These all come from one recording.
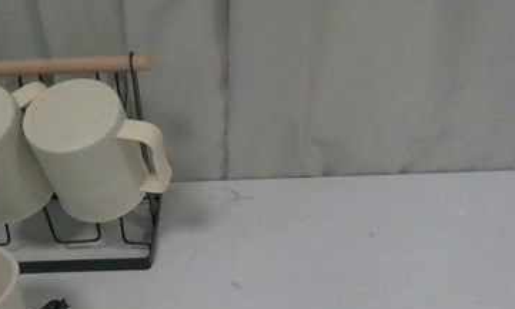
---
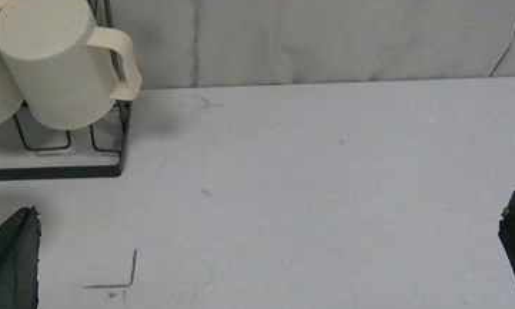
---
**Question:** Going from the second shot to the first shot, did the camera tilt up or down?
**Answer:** Up.

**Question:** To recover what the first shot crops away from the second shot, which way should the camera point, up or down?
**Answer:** Down.

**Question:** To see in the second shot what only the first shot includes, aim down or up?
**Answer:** Up.

